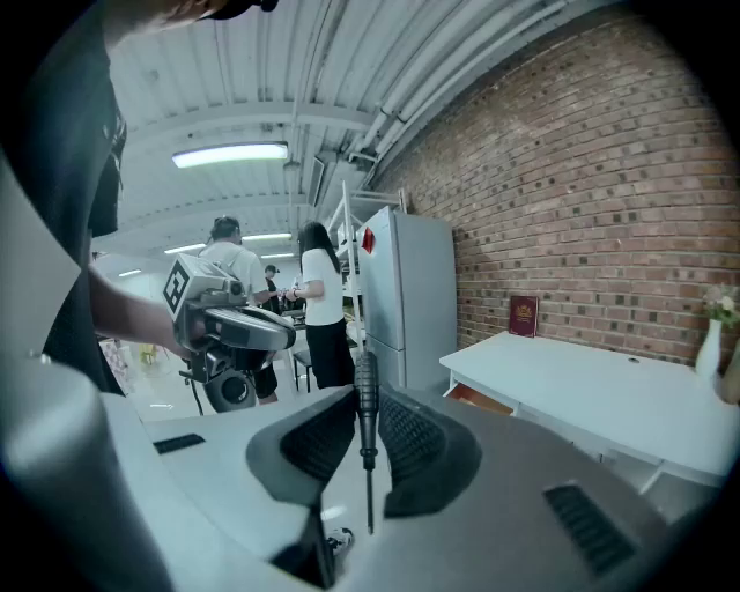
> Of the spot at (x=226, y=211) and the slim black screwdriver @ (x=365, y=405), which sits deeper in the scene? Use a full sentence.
Of the spot at (x=226, y=211) and the slim black screwdriver @ (x=365, y=405), the more remote from the camera is the spot at (x=226, y=211).
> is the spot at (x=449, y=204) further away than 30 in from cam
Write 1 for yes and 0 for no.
1
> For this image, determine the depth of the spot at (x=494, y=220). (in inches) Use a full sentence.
The distance between the lens and the spot at (x=494, y=220) is 35.5 in.
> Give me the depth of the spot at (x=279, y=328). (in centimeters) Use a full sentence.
From the lens, the spot at (x=279, y=328) is about 18.3 cm away.
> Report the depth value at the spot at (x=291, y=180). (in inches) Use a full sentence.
The estimated depth of the spot at (x=291, y=180) from the camera is 93.1 in.
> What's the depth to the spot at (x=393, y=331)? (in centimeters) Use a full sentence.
The spot at (x=393, y=331) is at a depth of 103.3 cm.
